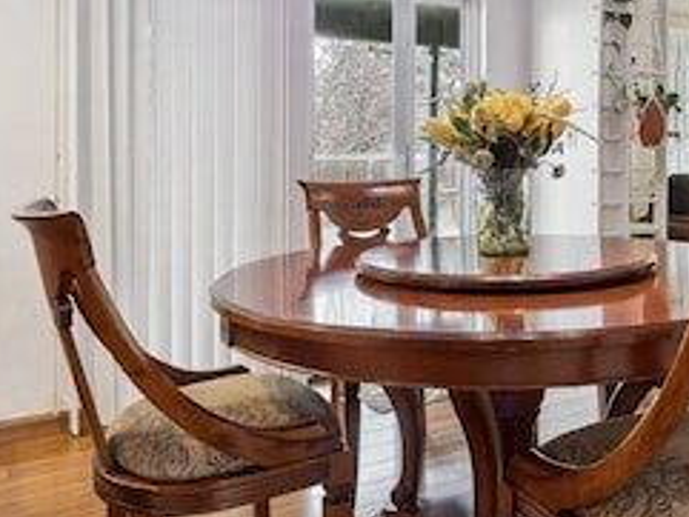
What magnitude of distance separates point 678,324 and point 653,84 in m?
2.94

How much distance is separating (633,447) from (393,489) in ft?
4.36

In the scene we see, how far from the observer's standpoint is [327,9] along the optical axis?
3885 mm

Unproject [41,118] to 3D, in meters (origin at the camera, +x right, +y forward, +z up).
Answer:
(-1.12, 3.32, 0.56)

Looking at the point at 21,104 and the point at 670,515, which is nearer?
the point at 670,515

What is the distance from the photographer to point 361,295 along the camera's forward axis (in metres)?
1.66

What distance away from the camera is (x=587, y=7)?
3.72m

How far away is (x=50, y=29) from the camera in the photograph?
330 cm

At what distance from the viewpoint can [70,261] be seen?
1.54 metres

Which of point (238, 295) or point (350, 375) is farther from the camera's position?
point (238, 295)

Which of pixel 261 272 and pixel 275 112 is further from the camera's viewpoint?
pixel 275 112

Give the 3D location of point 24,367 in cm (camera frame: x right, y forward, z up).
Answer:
(-116, 340, -39)

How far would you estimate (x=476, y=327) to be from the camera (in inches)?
51.1

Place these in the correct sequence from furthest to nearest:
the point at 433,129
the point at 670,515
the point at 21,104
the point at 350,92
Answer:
the point at 350,92 → the point at 21,104 → the point at 433,129 → the point at 670,515

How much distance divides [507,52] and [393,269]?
271 centimetres

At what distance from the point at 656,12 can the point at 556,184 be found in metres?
1.06

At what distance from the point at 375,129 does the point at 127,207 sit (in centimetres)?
124

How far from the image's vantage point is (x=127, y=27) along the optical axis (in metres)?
3.36

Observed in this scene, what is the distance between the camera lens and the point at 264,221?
3.70 meters

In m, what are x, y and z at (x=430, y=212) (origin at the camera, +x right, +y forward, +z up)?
(0.48, 4.15, 0.25)

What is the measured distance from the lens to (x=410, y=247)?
2.40 meters

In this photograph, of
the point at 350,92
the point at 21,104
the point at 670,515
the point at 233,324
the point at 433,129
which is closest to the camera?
the point at 670,515

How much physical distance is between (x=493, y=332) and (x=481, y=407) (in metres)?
0.49
